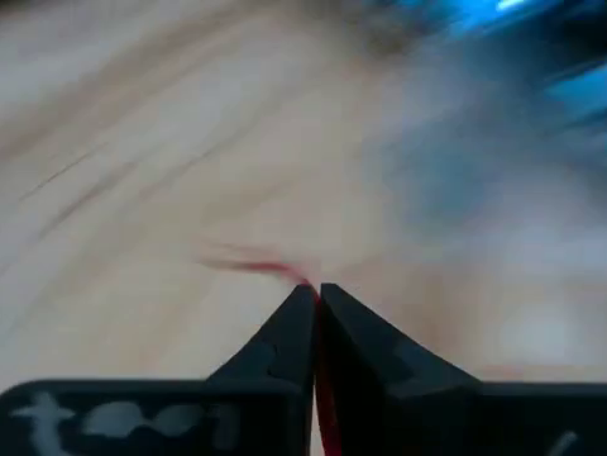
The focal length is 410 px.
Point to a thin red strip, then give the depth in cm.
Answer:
(318, 300), 9.6 cm

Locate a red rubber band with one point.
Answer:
(254, 265)

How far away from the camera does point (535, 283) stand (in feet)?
0.93

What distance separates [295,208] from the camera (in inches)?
9.59

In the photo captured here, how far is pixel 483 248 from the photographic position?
0.28 metres

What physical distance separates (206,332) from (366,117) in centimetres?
21.9

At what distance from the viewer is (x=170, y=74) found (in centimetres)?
27.3

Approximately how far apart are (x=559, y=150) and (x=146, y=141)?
0.39 metres

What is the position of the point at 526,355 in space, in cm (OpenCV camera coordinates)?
(13.0, 7.4, 24.3)

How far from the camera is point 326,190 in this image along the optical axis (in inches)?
10.32

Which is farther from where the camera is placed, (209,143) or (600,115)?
(600,115)

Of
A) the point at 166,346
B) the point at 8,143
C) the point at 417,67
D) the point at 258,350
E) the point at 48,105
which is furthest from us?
the point at 417,67

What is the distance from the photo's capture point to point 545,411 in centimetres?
3.7

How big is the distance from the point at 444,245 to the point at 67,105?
0.802 ft

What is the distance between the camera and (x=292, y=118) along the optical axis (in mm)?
293

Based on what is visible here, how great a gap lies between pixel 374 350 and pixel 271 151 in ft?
0.69

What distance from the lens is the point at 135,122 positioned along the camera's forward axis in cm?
23.7

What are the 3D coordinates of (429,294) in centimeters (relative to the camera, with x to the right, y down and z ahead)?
(7.3, 3.9, 24.2)

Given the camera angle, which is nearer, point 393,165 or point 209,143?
point 209,143
